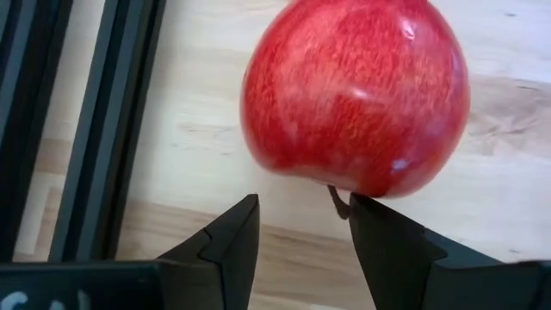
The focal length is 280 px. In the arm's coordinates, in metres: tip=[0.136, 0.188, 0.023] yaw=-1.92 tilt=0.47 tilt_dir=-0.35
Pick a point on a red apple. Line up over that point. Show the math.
Red apple: at (357, 90)
Spot straight below the gripper: (297, 203)
Offset right in the image ≈ 0.012 m
Offset up in the image ≈ 0.032 m
Image right, in the arm's axes = (cos(yaw), sin(yaw)) = (cos(-1.92), sin(-1.92)) = (-0.342, -0.940)
Image up, in the arm's axes = (-sin(yaw), cos(yaw)) = (0.940, -0.342)
Move = offset right × image right + offset up × image up = 0.012 × (-0.342, -0.940) + 0.032 × (0.940, -0.342) = (0.026, -0.022) m
Goal = tip + move = (0.136, 0.188) + (0.026, -0.022) = (0.162, 0.166) m
Distance to move = √(0.026² + (-0.022)²) = 0.034 m
Lined up before the move (within 0.02 m)? 0.034 ≥ 0.02, so no
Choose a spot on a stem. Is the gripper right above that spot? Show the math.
Stem: at (338, 202)
Spot straight below the gripper: (297, 203)
Offset right in the image ≈ 0.021 m
Offset up in the image ≈ 0.000 m
Image right, in the arm's axes = (cos(yaw), sin(yaw)) = (cos(-1.92), sin(-1.92)) = (-0.342, -0.940)
Image up, in the arm's axes = (-sin(yaw), cos(yaw)) = (0.940, -0.342)
Move = offset right × image right + offset up × image up = 0.021 × (-0.342, -0.940) + 0.000 × (0.940, -0.342) = (-0.007, -0.020) m
Goal = tip + move = (0.136, 0.188) + (-0.007, -0.020) = (0.129, 0.168) m
Distance to move = √((-0.007)² + (-0.020)²) = 0.021 m
Lined up (within 0.02 m)? 0.021 ≥ 0.02, so no
